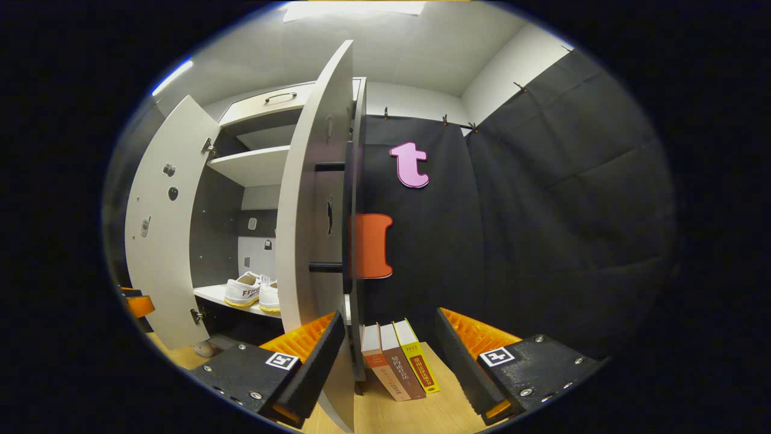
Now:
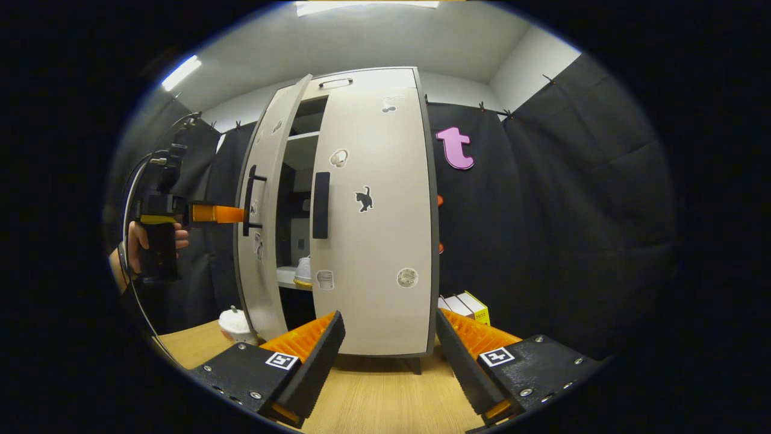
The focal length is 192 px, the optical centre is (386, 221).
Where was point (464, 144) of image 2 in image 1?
[419, 161]
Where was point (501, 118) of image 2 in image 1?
[465, 132]
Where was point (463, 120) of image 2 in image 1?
[423, 134]
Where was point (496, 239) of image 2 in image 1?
[449, 261]
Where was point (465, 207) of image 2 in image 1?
[415, 228]
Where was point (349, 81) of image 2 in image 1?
[293, 95]
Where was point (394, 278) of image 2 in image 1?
hidden
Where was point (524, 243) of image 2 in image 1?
[482, 264]
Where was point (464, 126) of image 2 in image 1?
[422, 141]
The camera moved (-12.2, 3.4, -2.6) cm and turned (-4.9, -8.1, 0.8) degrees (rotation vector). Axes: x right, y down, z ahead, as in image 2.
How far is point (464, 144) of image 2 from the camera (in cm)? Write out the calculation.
Same point in image 1: (419, 161)
Lens distortion: too large to triangulate
Depth by eye ≈ 88.5 cm
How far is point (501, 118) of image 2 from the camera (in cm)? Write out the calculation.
Same point in image 1: (465, 132)
Lens distortion: too large to triangulate
Depth by eye ≈ 93.3 cm
